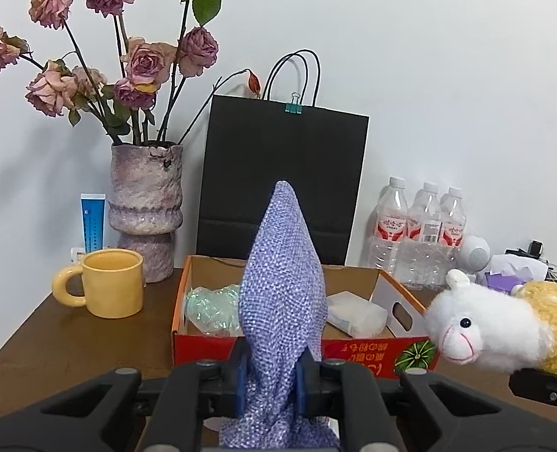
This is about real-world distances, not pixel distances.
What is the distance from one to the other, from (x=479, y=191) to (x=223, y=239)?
1.903 ft

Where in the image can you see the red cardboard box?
(200, 350)

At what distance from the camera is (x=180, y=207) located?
645 mm

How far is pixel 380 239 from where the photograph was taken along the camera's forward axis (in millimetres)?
718

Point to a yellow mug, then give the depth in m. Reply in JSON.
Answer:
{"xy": [110, 283], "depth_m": 0.483}

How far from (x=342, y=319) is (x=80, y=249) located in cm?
49.8

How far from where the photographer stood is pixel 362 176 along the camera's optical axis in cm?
73.2

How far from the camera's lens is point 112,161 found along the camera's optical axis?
0.57 metres

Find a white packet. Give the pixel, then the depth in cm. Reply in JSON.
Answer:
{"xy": [357, 316], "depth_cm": 53.0}

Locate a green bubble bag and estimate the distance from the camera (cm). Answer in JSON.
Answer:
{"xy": [210, 313], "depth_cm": 45.9}

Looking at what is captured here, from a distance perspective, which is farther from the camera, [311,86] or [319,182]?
[311,86]

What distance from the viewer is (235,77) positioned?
2.129 feet

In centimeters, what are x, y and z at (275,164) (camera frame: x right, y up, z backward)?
(-0.5, 9.8, -58.9)

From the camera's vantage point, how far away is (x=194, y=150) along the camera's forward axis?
2.232 ft

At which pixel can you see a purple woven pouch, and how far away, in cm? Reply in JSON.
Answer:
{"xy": [282, 308], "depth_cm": 12.8}

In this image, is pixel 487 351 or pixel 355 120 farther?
pixel 355 120

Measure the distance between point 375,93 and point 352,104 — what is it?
0.177 ft

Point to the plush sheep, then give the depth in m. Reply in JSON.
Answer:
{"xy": [510, 336], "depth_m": 0.180}

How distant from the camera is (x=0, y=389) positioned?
11.83 inches

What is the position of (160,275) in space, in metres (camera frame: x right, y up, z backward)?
(-0.211, -0.086, -0.642)

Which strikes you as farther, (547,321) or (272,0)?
(272,0)

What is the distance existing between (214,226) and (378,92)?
0.41m

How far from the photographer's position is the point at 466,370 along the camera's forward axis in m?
0.46
